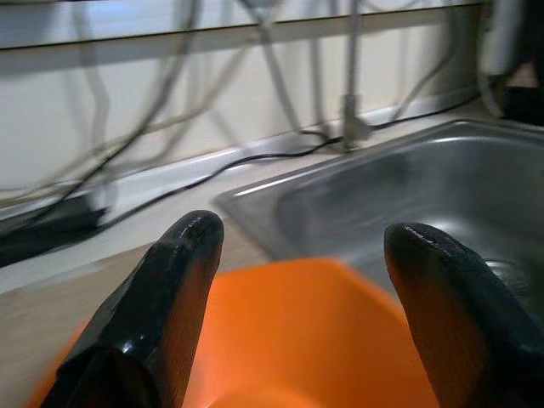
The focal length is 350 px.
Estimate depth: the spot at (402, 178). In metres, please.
0.611 m

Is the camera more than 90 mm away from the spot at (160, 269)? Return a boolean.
false

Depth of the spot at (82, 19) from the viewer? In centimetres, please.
35.8 cm

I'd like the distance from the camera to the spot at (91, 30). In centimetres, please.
36.5 cm

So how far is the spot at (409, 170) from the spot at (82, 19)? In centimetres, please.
52.8 cm

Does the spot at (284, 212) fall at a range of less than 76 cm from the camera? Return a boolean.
true

